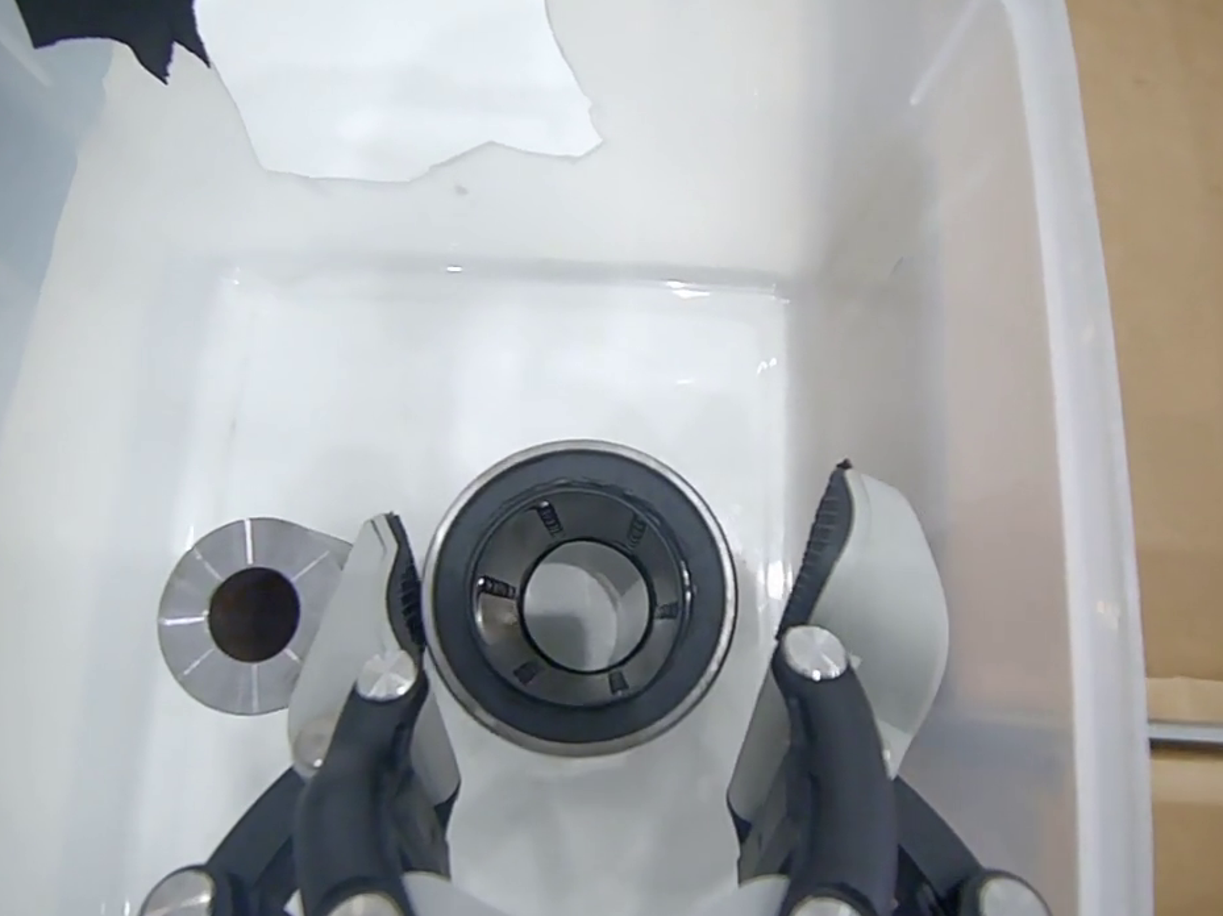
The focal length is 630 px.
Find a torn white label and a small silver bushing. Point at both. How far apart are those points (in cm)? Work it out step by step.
Torn white label: pixel (394, 66), depth ≈ 12.1 cm
Small silver bushing: pixel (244, 617), depth ≈ 12.4 cm
Gap across the image ≈ 11.3 cm
Depth gap = 12.4 − 12.1 = 0.3 cm
Distance = √(gap across the image² + depth gap²) = √(11.3² + 0.3²) = 11.3 cm
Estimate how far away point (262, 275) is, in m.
0.186
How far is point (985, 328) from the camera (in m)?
0.099
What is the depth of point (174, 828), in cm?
16.0
